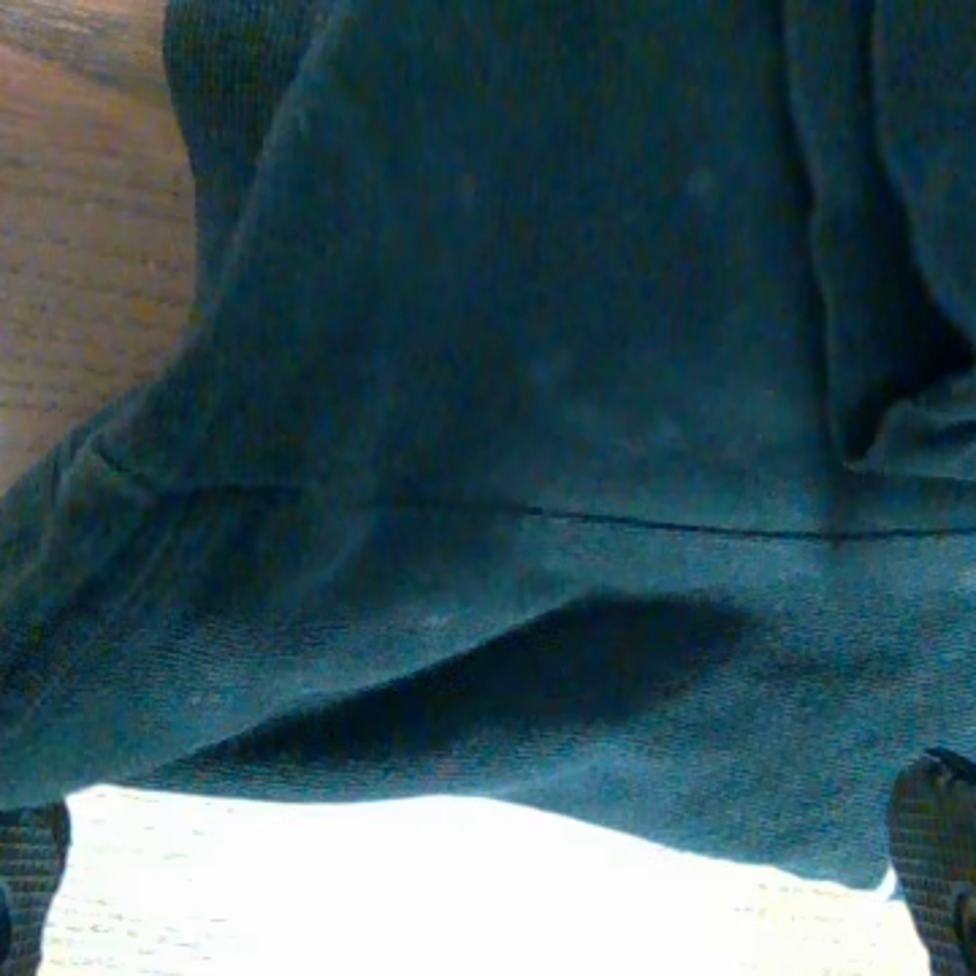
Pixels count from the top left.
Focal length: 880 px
the move, not forward, that aims the claw at the dark fabric at [730, 445] (mm)? Answer in a sentence.
Shift it 33 mm right and 28 mm up.

Measured only along the gripper's pointing direction, how far away from the fingertips is the dark fabric at [730, 445] (mm)? Tell me briefly.
Roughly 33 mm.

